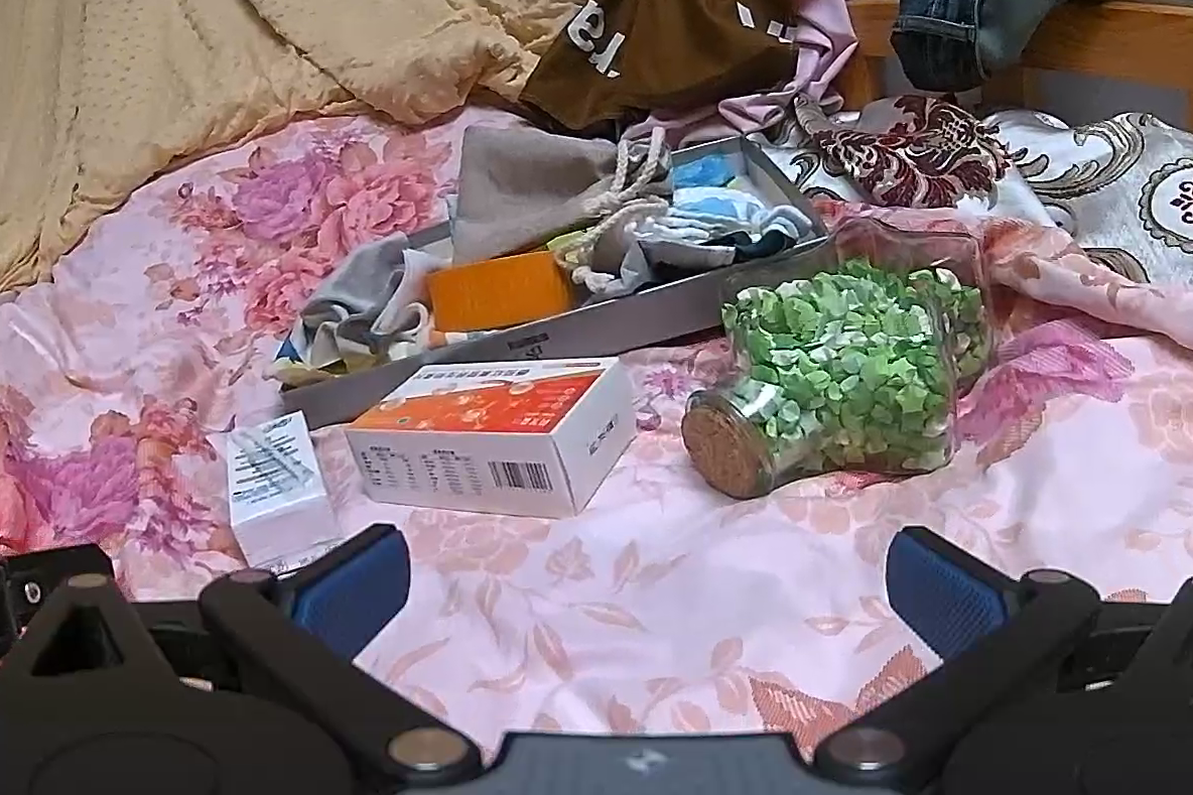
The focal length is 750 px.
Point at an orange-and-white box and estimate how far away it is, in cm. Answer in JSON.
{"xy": [499, 438], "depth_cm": 32.5}
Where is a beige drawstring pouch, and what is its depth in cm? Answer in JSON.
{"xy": [539, 181], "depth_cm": 45.1}
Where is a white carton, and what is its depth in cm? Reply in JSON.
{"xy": [277, 469], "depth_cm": 35.5}
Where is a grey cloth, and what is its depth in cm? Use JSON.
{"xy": [378, 282], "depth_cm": 48.2}
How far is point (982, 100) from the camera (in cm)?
49.4
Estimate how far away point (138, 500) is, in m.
0.315
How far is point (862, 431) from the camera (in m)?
0.324
